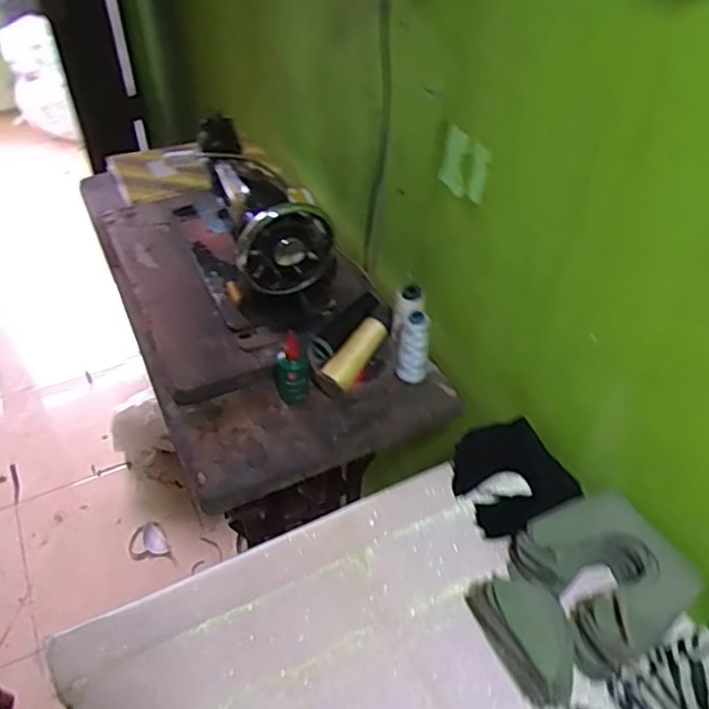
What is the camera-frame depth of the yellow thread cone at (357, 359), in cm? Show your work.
Opposite edges: (383, 324), (330, 384)
Real size across the line of sight ≈ 11.2 cm
Size in the image = √((383 - 330)² + (384 - 324)²) = 80 px
Focal length ≈ 630 px
Distance = focal length · real size / size in the image = 630 · 11.2 / 80 = 88.2 cm
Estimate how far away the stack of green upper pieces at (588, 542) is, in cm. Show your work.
Opposite edges: (564, 504), (654, 645)
Real size across the line of sight ≈ 17.8 cm
Size in the image = √((654 - 564)² + (645 - 504)²) = 167 px
Distance = focal length · real size / size in the image = 630 · 17.8 / 167 = 67.1 cm
